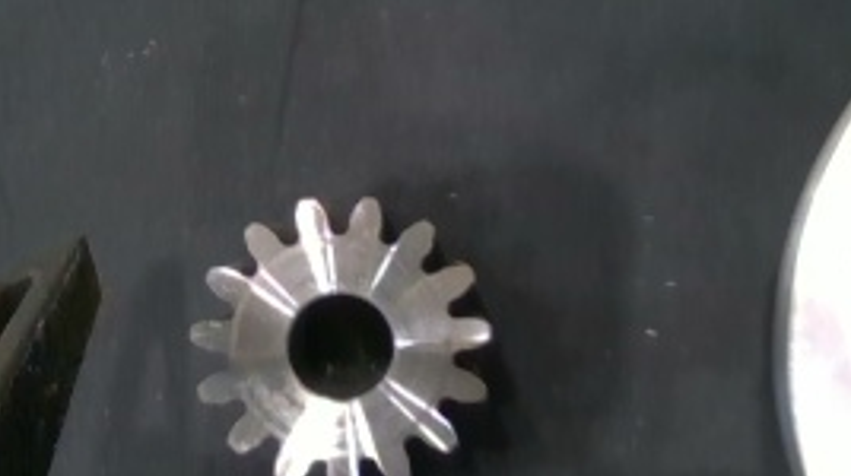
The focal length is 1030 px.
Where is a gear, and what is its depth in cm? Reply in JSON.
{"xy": [341, 341], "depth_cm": 15.3}
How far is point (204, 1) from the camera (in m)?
0.165
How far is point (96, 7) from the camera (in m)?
0.165
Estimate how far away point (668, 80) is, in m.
0.166
